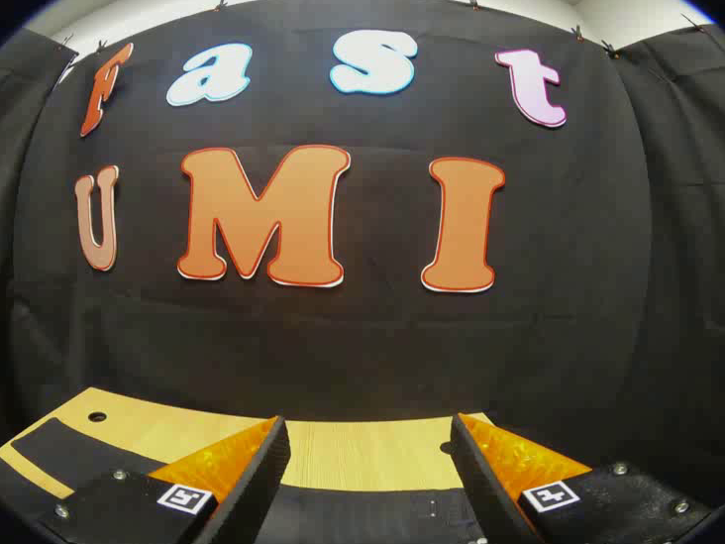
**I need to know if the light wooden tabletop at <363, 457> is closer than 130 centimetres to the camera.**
yes

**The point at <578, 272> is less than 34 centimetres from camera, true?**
no

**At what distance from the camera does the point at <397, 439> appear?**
around 62.1 centimetres

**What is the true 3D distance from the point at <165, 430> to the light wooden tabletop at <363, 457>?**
around 46.7 centimetres

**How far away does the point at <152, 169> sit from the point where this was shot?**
around 56.8 centimetres

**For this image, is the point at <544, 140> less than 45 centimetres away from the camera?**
no

